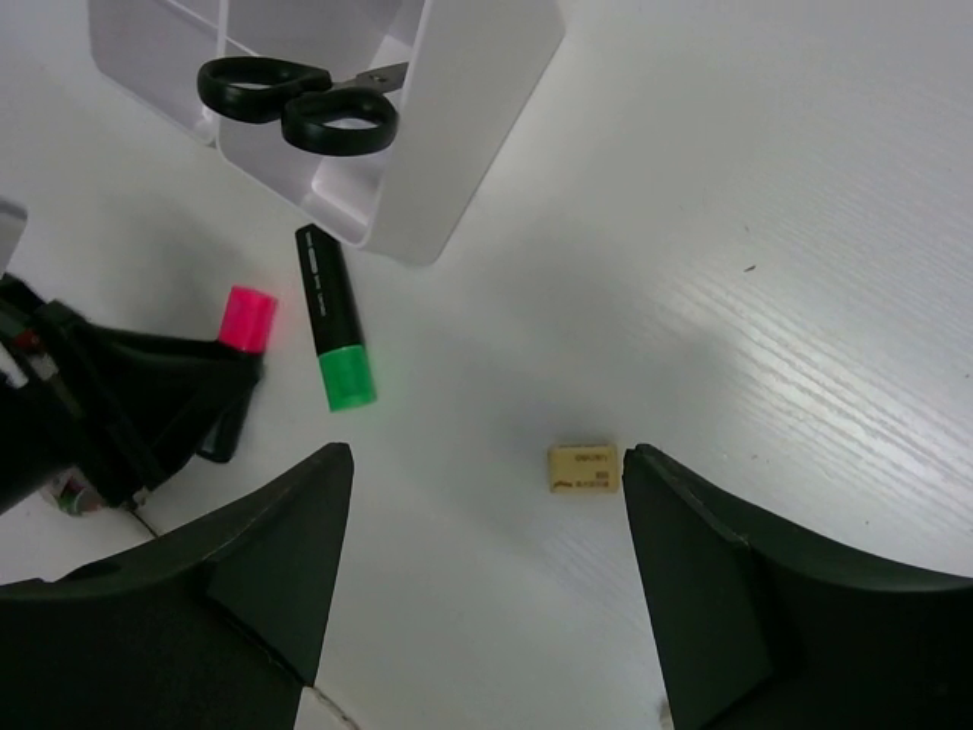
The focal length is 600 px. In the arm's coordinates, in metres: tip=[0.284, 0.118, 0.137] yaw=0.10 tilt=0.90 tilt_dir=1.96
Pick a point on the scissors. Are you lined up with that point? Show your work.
Scissors: pixel (254, 90)
Spot straight below the gripper: (593, 414)
Offset right in the image ≈ -0.080 m
Offset up in the image ≈ 0.110 m
Image right, in the arm's axes = (cos(yaw), sin(yaw)) = (cos(0.10), sin(0.10)) = (0.995, 0.100)
Image up, in the arm's axes = (-sin(yaw), cos(yaw)) = (-0.100, 0.995)
Move = offset right × image right + offset up × image up = -0.080 × (0.995, 0.100) + 0.110 × (-0.100, 0.995) = (-0.091, 0.101) m
Target = tip + move = (0.284, 0.118) + (-0.091, 0.101) = (0.193, 0.219) m
Length of the move = √((-0.091)² + 0.101²) = 0.136 m
Lined up (within 0.02 m)? 0.136 ≥ 0.02, so no
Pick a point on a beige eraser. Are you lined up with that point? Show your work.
Beige eraser: pixel (579, 470)
Spot straight below the gripper: (593, 414)
Offset right in the image ≈ -0.005 m
Offset up in the image ≈ -0.026 m
Image right, in the arm's axes = (cos(yaw), sin(yaw)) = (cos(0.10), sin(0.10)) = (0.995, 0.100)
Image up, in the arm's axes = (-sin(yaw), cos(yaw)) = (-0.100, 0.995)
Move = offset right × image right + offset up × image up = -0.005 × (0.995, 0.100) + (-0.026) × (-0.100, 0.995) = (-0.002, -0.026) m
Target = tip + move = (0.284, 0.118) + (-0.002, -0.026) = (0.282, 0.092) m
Length of the move = √((-0.002)² + (-0.026)²) = 0.026 m
Lined up (within 0.02 m)? 0.026 ≥ 0.02, so no
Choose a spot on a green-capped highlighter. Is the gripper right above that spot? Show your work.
Green-capped highlighter: pixel (336, 327)
Spot straight below the gripper: (593, 414)
Offset right in the image ≈ -0.134 m
Offset up in the image ≈ 0.045 m
Image right, in the arm's axes = (cos(yaw), sin(yaw)) = (cos(0.10), sin(0.10)) = (0.995, 0.100)
Image up, in the arm's axes = (-sin(yaw), cos(yaw)) = (-0.100, 0.995)
Move = offset right × image right + offset up × image up = -0.134 × (0.995, 0.100) + 0.045 × (-0.100, 0.995) = (-0.138, 0.031) m
Target = tip + move = (0.284, 0.118) + (-0.138, 0.031) = (0.146, 0.149) m
Length of the move = √((-0.138)² + 0.031²) = 0.141 m
Lined up (within 0.02 m)? 0.141 ≥ 0.02, so no
